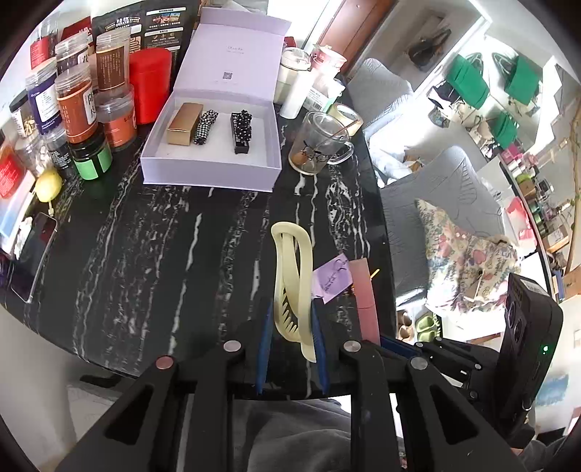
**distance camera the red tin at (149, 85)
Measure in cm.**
It's about 26.7 centimetres away.

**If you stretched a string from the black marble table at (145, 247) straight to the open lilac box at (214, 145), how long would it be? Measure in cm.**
~22.9 centimetres

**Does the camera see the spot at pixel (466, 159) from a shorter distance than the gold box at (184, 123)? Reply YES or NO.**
NO

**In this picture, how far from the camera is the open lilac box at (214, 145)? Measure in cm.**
37.5 centimetres from the camera.

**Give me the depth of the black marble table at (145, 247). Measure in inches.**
Roughly 10.4 inches.

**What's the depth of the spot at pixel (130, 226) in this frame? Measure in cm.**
About 26.6 centimetres from the camera.

